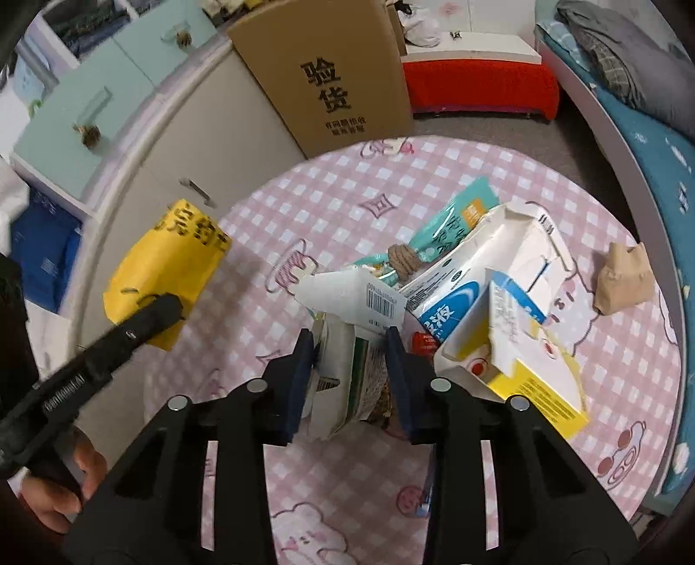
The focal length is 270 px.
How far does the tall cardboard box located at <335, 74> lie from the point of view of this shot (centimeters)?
About 66.7 centimeters

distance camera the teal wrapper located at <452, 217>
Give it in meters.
About 0.151 meters

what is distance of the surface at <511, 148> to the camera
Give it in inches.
About 38.4 inches

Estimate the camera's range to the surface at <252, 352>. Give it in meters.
About 0.211 meters

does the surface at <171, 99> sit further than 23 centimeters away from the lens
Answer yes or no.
Yes

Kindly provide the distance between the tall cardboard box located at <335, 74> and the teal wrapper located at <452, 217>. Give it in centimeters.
About 77.2 centimeters

